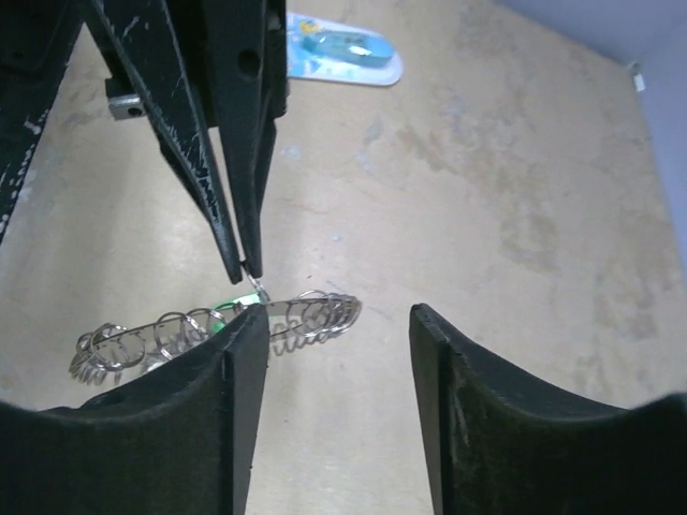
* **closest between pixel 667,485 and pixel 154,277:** Pixel 667,485.
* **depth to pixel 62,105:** 33.8 cm.
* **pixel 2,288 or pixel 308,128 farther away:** Pixel 308,128.
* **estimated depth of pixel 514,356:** 42.3 cm.
